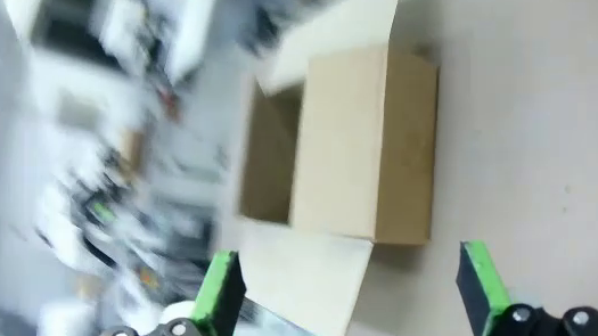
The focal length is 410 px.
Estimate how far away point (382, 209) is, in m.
0.478
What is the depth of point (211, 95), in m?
4.271
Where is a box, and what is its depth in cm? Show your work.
Pixel: (366, 149)
Opposite edges: (358, 237), (373, 46)
Span in pixels = sqrt((373 - 358)**2 + (237 - 46)**2) = 192 px
Actual span ~ 23.9 cm
Distance = focal length * actual span / span in pixels = 410 * 23.9 / 192 = 51.0 cm
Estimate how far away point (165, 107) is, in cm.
540.2
